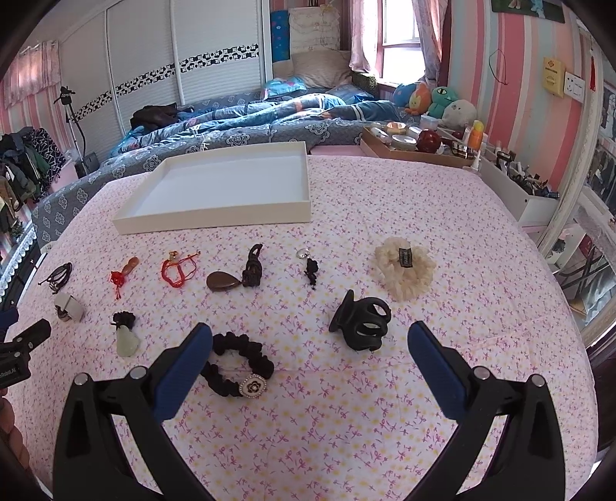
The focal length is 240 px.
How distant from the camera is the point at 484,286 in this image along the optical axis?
9.17 inches

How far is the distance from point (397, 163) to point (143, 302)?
0.52m

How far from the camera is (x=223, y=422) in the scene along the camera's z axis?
147mm

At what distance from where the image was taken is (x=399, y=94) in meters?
1.16

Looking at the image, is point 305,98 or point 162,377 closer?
point 162,377

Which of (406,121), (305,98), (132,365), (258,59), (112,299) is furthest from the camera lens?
(258,59)

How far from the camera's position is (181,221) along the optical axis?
30.4cm

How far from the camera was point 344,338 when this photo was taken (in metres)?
0.19

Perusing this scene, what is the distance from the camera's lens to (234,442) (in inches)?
5.33

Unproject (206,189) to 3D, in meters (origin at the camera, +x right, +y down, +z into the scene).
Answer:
(-0.184, -0.115, 0.392)

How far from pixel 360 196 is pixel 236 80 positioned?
252.8 centimetres

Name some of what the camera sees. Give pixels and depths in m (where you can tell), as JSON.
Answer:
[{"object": "jade pendant", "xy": [127, 341], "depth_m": 0.178}, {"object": "black scrunchie", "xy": [237, 364], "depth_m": 0.185}, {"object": "empty white tray", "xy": [216, 222], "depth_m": 0.309}, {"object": "white organiser", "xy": [520, 189]}, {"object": "brown stone pendant", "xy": [225, 280], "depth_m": 0.242}, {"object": "cream scrunchie", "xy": [404, 270], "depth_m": 0.239}]

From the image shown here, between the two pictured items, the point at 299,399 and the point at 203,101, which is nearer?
the point at 299,399

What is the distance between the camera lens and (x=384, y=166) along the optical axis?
0.44 m

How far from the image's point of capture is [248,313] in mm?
223

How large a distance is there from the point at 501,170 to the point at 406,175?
391mm

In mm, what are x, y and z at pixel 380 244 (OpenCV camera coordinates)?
(91, -12, 288)

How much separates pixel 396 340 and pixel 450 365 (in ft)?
0.46
